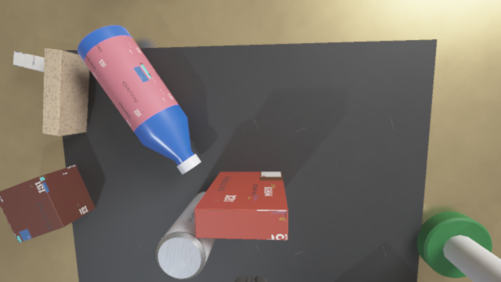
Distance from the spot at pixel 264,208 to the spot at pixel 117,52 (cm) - 25.1cm
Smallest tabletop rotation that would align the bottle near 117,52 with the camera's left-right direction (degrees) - 56°
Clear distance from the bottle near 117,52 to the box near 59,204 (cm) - 13.0cm
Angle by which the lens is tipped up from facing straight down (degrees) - 9°
